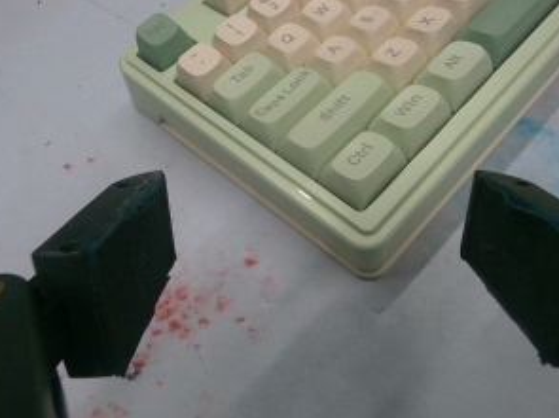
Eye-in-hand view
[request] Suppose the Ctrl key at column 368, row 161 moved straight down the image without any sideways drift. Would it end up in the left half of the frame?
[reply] no
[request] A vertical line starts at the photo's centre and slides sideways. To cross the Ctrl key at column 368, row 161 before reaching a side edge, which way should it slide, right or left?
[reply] right
